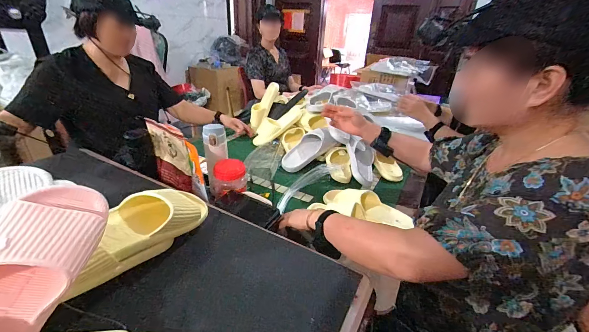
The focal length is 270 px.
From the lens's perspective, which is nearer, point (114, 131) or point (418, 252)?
point (418, 252)

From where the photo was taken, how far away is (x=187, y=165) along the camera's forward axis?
0.704 m

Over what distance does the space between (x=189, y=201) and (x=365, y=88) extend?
59.74 inches

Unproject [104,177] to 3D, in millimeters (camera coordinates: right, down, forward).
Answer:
(-519, 31, 745)

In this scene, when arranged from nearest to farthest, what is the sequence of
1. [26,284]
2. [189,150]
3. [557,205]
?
[26,284], [557,205], [189,150]

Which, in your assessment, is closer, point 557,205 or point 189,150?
point 557,205

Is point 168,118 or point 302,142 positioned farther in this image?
point 168,118

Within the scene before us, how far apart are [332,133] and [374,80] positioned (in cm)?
104.8

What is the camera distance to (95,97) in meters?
1.091

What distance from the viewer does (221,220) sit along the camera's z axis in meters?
0.575

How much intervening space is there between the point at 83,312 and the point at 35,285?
132 mm

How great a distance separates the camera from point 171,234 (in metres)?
0.489

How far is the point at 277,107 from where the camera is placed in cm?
132.4

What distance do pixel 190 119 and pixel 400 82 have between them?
1.334m

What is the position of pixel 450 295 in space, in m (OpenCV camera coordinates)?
(0.333, 0.276, 0.582)

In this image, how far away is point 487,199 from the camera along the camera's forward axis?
1.394ft

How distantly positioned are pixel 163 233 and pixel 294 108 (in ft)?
3.110

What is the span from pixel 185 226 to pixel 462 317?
1.922 ft

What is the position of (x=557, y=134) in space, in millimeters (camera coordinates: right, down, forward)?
(446, -54, 461)

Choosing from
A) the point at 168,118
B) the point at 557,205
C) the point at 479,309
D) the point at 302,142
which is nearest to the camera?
the point at 557,205

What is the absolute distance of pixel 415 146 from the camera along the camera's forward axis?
89.4cm

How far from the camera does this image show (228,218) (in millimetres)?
582

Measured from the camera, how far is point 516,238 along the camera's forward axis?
38.7cm
